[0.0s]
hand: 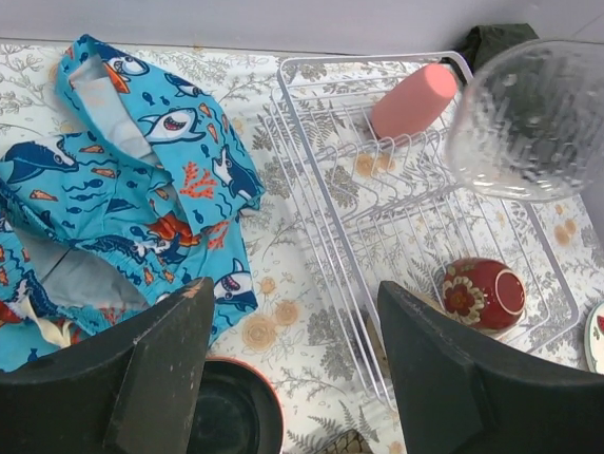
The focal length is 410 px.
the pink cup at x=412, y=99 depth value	21 inches.
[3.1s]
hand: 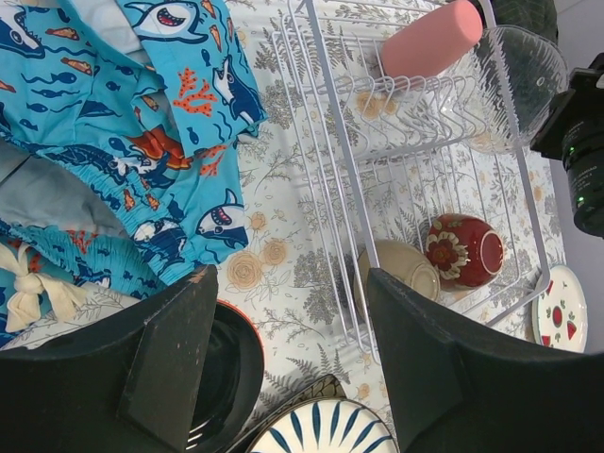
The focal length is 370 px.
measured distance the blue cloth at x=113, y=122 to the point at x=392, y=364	12 inches.
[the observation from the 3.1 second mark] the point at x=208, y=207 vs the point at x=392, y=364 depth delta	9 inches.
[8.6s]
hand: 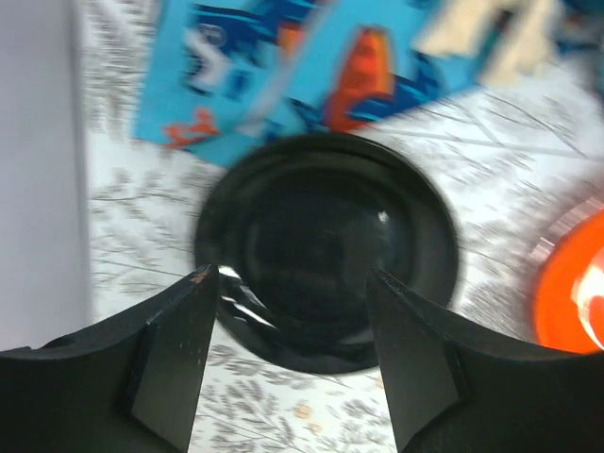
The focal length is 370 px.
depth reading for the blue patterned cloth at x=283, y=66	7 inches.
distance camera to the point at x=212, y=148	8 inches.
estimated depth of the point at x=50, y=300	11 inches.
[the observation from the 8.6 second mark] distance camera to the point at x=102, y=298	10 inches.
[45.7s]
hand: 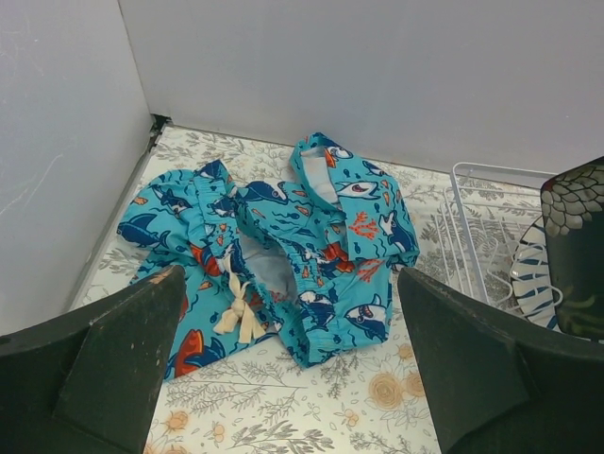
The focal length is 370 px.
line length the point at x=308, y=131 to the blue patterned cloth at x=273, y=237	10 inches.
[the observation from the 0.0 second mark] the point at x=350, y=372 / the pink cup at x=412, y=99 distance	14 inches.
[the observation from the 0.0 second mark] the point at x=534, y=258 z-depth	28 inches.
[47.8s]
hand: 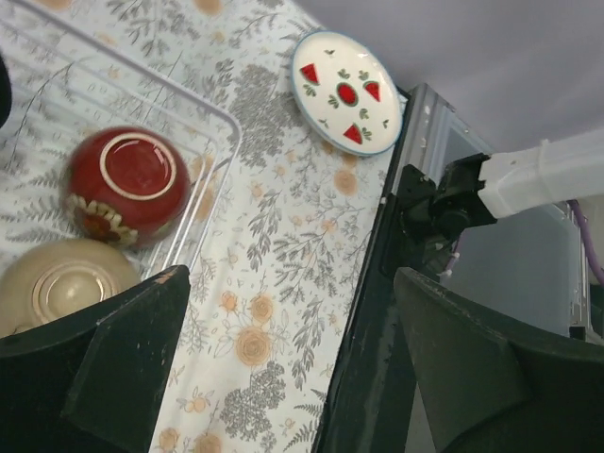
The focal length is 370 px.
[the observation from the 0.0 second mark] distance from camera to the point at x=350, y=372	20 inches.
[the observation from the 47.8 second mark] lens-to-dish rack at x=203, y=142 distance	17 inches.
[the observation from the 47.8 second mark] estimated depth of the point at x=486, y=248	26 inches.
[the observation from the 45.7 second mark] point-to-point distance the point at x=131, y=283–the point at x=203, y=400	7 inches.
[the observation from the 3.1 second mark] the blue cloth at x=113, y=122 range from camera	12 inches.
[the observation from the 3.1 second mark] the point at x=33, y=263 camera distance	11 inches.
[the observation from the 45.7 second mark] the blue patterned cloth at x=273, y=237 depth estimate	18 inches.
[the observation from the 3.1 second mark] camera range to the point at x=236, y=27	16 inches.
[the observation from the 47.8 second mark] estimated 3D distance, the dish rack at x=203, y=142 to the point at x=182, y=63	4 inches.
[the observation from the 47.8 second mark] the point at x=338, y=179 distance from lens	21 inches.
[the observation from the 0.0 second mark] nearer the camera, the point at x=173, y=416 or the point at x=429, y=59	The point at x=173, y=416.
